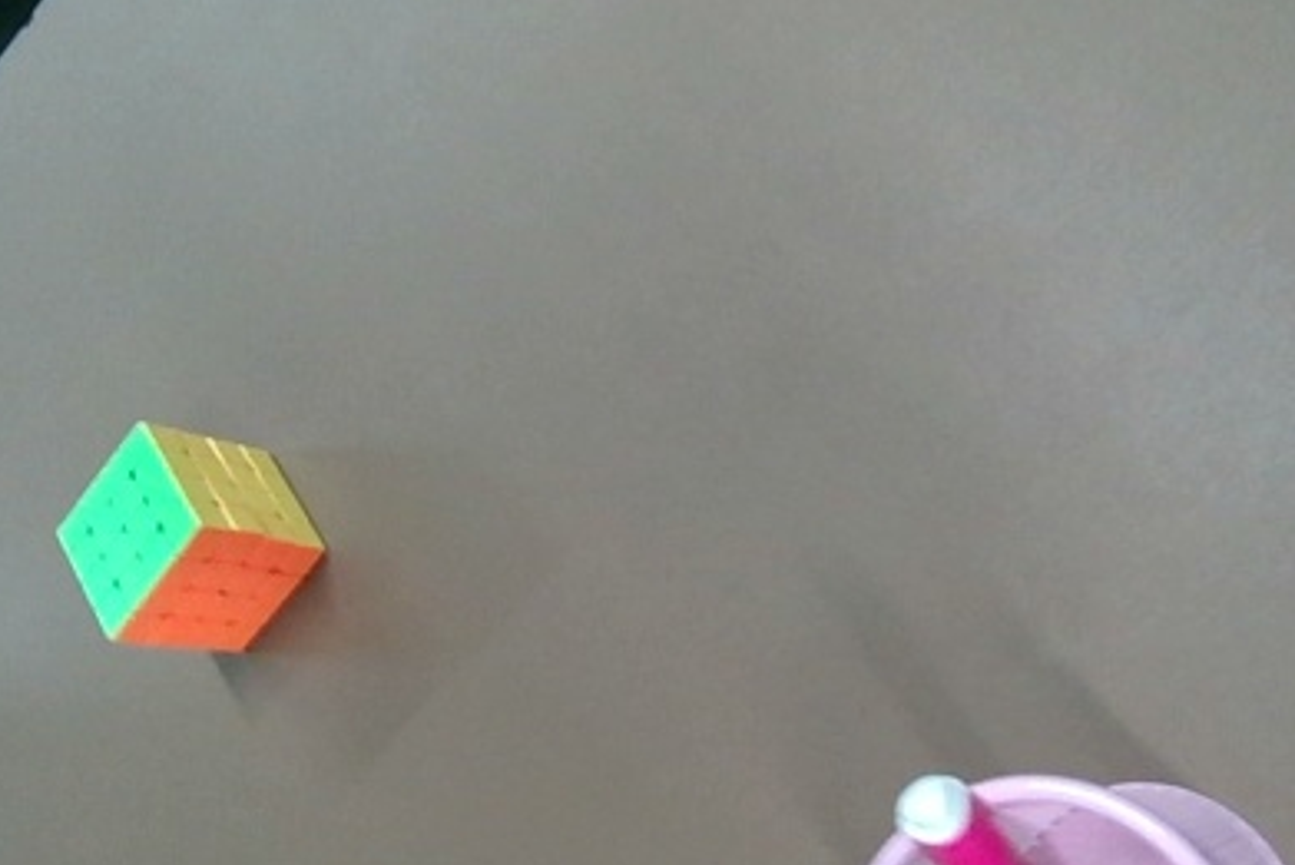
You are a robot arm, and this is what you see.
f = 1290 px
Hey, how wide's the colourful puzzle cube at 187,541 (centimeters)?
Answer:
Best guess: 8.3 cm.
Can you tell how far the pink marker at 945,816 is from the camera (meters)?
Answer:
The depth is 0.260 m.
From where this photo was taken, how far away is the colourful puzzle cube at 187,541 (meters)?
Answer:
0.455 m, roughly.
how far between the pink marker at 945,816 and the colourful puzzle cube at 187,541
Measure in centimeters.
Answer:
32.3 cm
